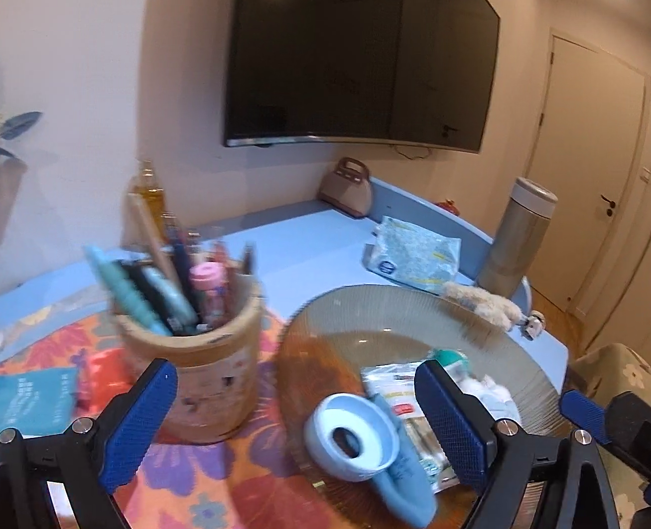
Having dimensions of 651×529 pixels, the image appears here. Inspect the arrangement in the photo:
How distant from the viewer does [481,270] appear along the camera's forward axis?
1.411 feet

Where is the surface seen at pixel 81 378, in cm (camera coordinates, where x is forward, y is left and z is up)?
(20.4, 22.5, -10.6)

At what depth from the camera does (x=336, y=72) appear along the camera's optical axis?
0.40 metres

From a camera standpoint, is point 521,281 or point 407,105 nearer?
point 521,281

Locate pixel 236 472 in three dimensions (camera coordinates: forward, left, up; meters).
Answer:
(0.182, 0.062, -0.155)

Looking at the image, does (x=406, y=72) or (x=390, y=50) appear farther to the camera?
(x=406, y=72)

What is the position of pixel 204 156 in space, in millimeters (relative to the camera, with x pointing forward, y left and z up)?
(431, 184, 171)

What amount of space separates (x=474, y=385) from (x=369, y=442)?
0.10 m

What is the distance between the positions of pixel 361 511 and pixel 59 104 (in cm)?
52.5

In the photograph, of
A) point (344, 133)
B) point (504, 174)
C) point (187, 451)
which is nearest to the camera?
point (187, 451)

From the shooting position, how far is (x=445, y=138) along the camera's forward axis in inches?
28.68

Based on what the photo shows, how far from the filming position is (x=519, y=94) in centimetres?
127.2

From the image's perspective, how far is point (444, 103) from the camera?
0.65 meters

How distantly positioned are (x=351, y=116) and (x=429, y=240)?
236mm

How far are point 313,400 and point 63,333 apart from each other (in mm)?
275

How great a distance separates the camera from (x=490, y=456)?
60mm

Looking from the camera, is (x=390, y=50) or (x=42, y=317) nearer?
(x=42, y=317)

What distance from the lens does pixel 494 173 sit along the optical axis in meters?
1.53

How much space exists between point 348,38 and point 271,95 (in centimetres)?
16.9

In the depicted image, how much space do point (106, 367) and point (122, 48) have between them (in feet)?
1.24

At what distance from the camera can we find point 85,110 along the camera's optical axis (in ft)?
0.85

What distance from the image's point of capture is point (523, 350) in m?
0.27

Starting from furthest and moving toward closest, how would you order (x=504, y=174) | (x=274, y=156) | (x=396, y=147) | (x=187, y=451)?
(x=504, y=174), (x=396, y=147), (x=274, y=156), (x=187, y=451)
